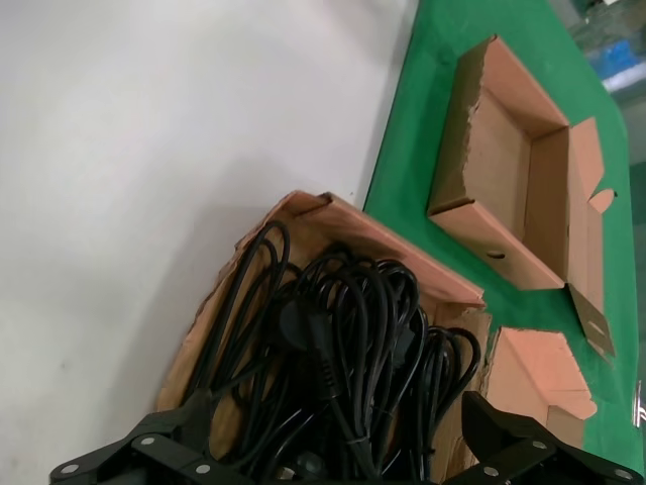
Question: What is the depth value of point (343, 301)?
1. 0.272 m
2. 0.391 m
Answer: 1

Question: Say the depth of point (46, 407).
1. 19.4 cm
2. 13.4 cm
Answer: 1

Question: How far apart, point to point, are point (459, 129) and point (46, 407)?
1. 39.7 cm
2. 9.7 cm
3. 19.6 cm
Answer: 1

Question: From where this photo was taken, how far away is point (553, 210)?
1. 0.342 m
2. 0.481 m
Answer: 2

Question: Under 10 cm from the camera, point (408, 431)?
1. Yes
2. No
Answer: 2

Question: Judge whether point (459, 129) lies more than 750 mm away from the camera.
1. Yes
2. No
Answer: 2

